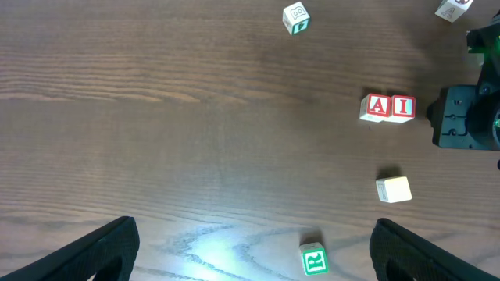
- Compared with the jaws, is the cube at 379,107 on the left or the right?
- Right.
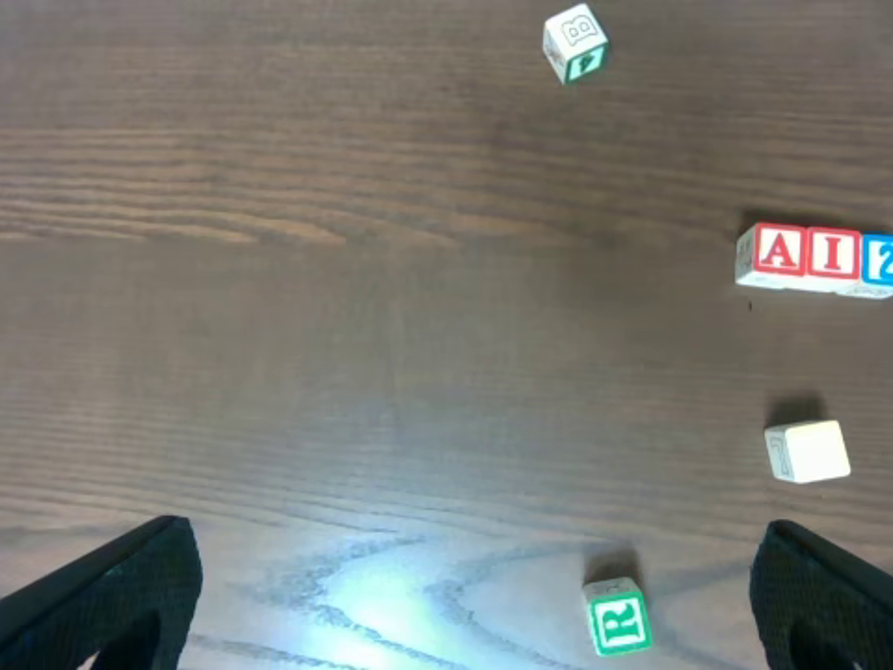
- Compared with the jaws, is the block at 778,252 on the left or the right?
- Right.
